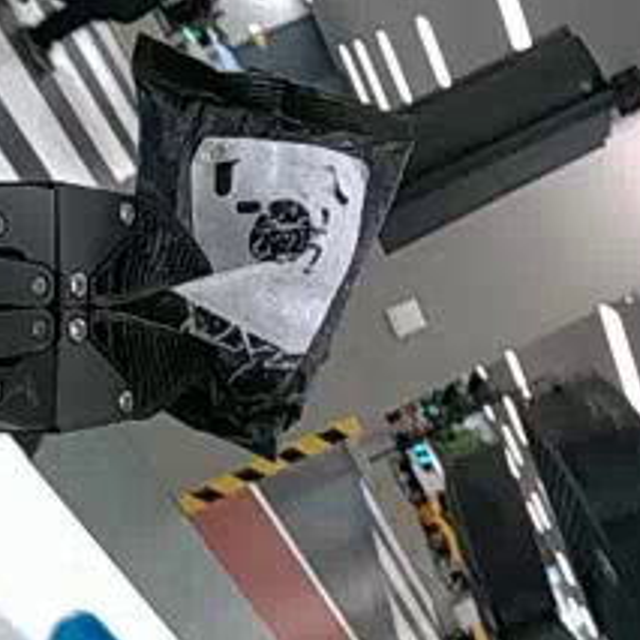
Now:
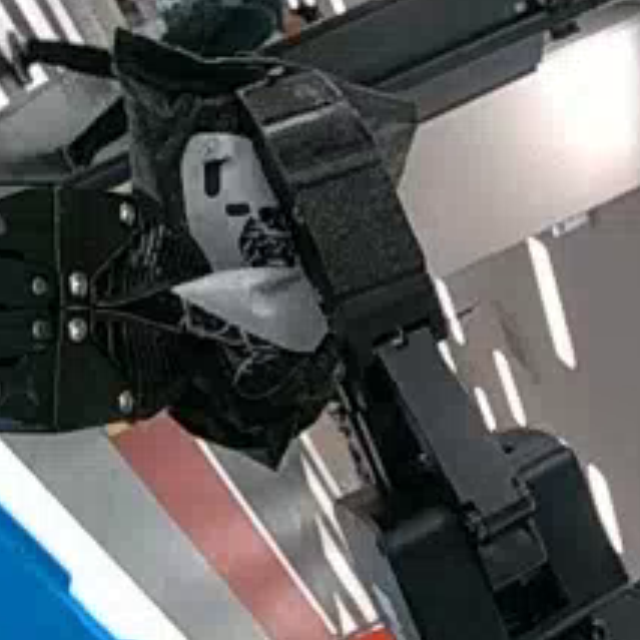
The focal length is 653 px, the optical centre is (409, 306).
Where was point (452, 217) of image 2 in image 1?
[523, 290]
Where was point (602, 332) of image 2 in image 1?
out of view
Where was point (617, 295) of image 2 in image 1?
out of view
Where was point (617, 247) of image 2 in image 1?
out of view
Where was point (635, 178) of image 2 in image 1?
out of view
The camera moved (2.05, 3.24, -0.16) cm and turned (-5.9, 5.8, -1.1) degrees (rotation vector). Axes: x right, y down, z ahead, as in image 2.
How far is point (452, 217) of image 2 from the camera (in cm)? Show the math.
In image 1: (523, 290)
Lens distortion: small
Corrected for the turn = (523, 290) rotated by (5.9, -5.8, 1.1) degrees = (457, 224)
Disparity in y = 224 − 217 = 7 px, too small to triangulate
Depth ≈ 263.7 cm
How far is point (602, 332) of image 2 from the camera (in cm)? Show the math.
In image 1: out of view, so can't triangulate
Depth ≈ 452.7 cm
